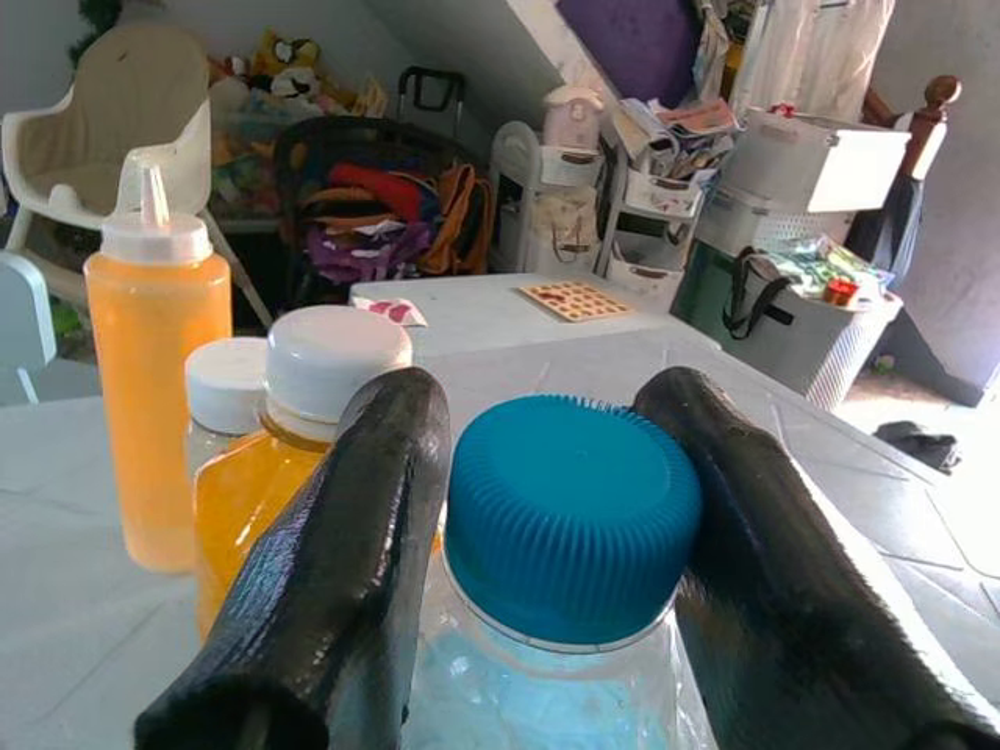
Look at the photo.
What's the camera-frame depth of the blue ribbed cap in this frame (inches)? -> 2.9
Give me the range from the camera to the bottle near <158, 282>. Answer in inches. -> 9.6
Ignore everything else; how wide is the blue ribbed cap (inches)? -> 1.1
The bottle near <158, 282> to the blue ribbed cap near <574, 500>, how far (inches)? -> 8.8
